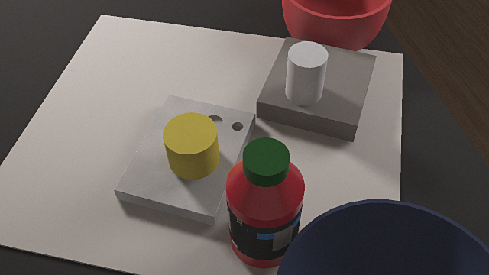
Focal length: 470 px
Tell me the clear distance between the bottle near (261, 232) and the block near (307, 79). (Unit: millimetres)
93
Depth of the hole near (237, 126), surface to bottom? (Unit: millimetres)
6
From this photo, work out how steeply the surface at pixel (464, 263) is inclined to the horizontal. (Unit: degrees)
60
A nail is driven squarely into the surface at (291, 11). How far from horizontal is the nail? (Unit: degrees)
2
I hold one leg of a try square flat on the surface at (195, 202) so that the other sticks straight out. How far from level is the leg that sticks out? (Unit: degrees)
90
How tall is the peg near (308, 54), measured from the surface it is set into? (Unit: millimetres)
48
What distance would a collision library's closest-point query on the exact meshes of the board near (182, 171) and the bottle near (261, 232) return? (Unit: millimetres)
13
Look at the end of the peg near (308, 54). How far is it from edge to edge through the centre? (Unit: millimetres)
35
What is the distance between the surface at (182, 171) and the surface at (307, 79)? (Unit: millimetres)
135
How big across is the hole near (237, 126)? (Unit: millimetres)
11
